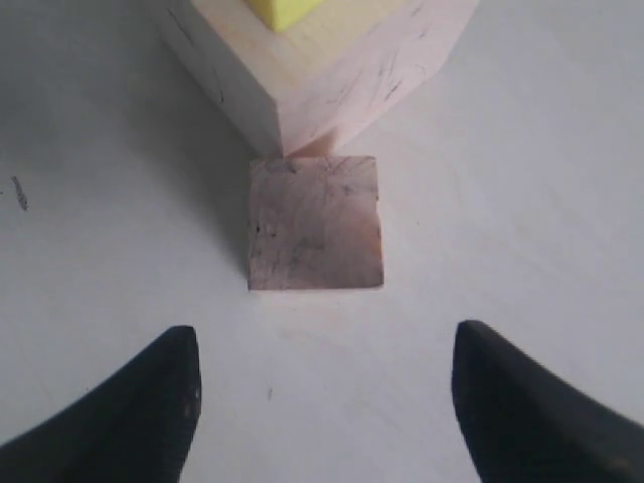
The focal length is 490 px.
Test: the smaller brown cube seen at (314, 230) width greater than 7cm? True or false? false
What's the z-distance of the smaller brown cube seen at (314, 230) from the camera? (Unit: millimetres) about 141mm
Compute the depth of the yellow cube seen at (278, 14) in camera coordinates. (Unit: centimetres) about 10.4cm
